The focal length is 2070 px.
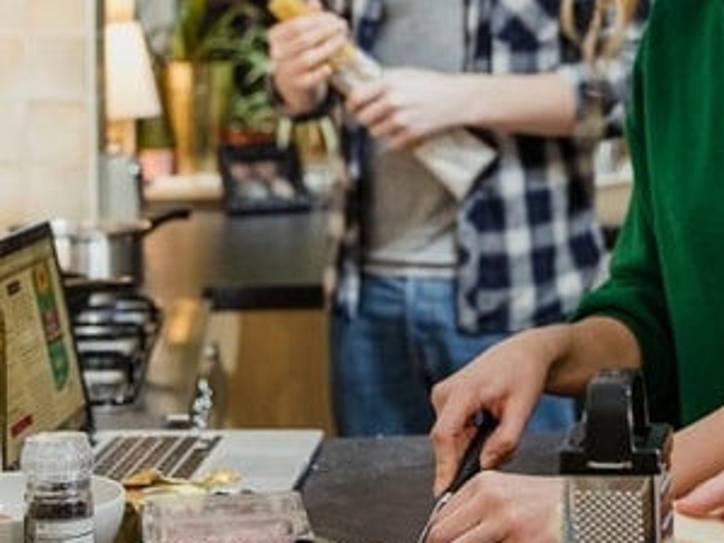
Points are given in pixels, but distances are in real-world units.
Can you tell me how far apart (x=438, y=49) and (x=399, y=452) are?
3.88 feet

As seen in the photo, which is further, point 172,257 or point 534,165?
point 172,257

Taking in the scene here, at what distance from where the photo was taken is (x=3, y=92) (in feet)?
12.9

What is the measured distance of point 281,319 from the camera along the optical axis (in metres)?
3.78

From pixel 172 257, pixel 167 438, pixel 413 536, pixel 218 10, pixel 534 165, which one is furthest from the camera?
pixel 218 10

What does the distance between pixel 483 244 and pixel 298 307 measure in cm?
62

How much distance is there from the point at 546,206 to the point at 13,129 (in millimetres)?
1283

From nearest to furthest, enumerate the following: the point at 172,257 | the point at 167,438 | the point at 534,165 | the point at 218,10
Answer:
the point at 167,438 → the point at 534,165 → the point at 172,257 → the point at 218,10

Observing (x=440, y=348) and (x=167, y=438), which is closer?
(x=167, y=438)

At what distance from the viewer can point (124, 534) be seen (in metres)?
1.68

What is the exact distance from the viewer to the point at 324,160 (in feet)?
18.0

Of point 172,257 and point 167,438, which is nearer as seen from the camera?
point 167,438

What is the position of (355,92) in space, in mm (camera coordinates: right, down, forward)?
(-9, -253, 2922)

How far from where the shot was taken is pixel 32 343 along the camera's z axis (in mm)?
1905

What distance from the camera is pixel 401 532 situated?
1.75 m

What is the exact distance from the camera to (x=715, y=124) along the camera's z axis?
179cm

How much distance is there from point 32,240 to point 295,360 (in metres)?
1.85

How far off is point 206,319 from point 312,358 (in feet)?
2.01

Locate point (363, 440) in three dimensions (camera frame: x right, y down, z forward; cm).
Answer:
(0, 17, 213)

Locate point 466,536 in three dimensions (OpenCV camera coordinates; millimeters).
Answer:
(74, 186, 1462)

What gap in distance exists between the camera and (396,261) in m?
3.14

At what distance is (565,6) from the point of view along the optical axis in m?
2.85

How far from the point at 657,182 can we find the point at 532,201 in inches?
45.0
